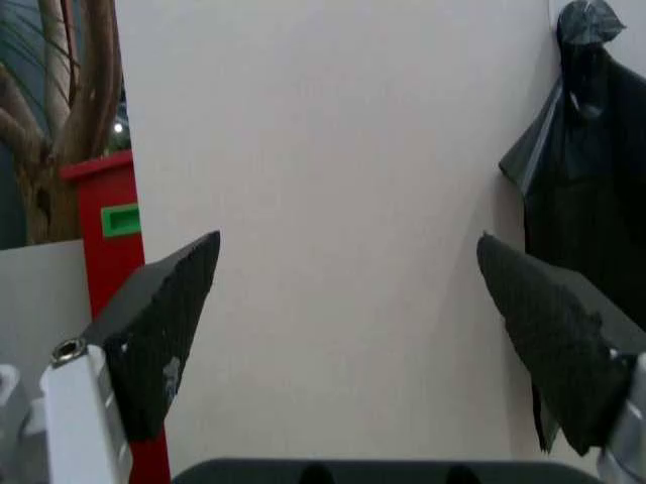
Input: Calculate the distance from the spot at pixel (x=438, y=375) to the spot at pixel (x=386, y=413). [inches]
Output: 3.3
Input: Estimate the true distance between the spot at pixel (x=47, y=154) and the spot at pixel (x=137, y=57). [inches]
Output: 19.0
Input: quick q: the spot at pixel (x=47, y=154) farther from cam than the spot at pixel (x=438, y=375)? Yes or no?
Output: Yes.
